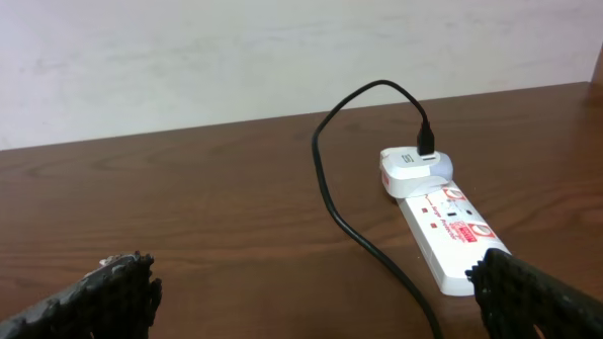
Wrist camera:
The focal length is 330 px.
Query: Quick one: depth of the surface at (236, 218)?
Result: I'd estimate 38.8cm.
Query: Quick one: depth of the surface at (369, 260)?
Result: I'd estimate 30.8cm.
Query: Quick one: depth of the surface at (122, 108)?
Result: I'd estimate 59.7cm.
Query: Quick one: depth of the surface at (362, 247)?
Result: I'd estimate 32.3cm.
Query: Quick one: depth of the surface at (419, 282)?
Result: I'd estimate 28.0cm.
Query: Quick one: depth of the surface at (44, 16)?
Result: I'd estimate 51.3cm.
